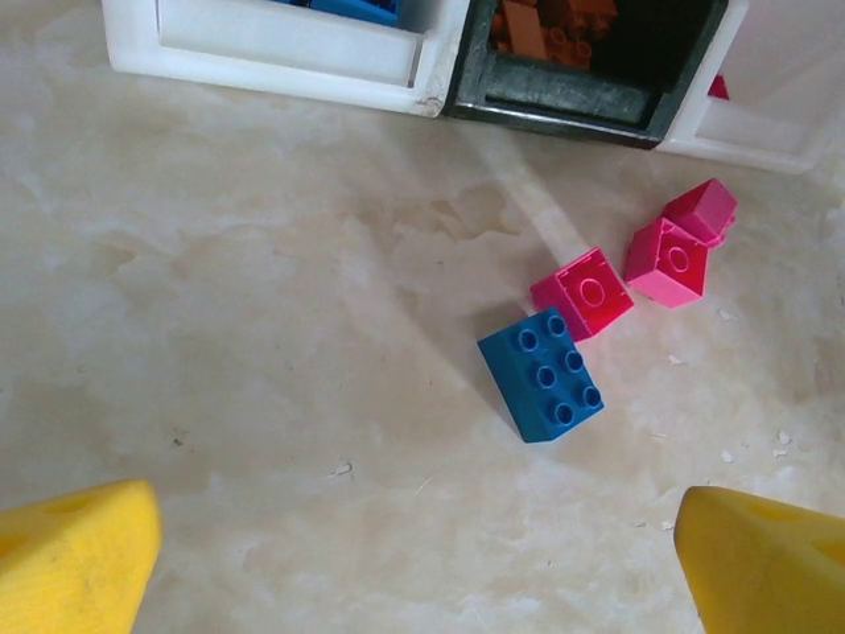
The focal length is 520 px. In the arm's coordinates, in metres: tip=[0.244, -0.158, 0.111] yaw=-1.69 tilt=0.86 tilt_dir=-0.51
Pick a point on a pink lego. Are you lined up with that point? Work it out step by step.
Pink lego: pixel (588, 293)
Spot straight below the gripper: (303, 501)
Error right in the picture ≈ 0.114 m
Error up in the picture ≈ 0.085 m
Picture right, in the arm's axes = (cos(yaw), sin(yaw)) = (cos(-1.69), sin(-1.69)) = (-0.119, -0.993)
Picture up, in the arm's axes = (-sin(yaw), cos(yaw)) = (0.993, -0.119)
Move = error right · picture right + error up · picture up = 0.114 · (-0.119, -0.993) + 0.085 · (0.993, -0.119) = (0.071, -0.123) m
Target = tip + move = (0.244, -0.158) + (0.071, -0.123) = (0.315, -0.281) m
Length of the move = √(0.071² + (-0.123)²) = 0.142 m
Lined up (within 0.02 m)? 0.142 ≥ 0.02, so no
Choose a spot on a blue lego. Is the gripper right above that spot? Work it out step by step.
Blue lego: pixel (549, 392)
Spot straight below the gripper: (303, 501)
Error right in the picture ≈ 0.091 m
Error up in the picture ≈ 0.041 m
Picture right, in the arm's axes = (cos(yaw), sin(yaw)) = (cos(-1.69), sin(-1.69)) = (-0.119, -0.993)
Picture up, in the arm's axes = (-sin(yaw), cos(yaw)) = (0.993, -0.119)
Move = error right · picture right + error up · picture up = 0.091 · (-0.119, -0.993) + 0.041 · (0.993, -0.119) = (0.030, -0.095) m
Target = tip + move = (0.244, -0.158) + (0.030, -0.095) = (0.274, -0.253) m
Length of the move = √(0.030² + (-0.095)²) = 0.100 m
Lined up (within 0.02 m)? 0.100 ≥ 0.02, so no
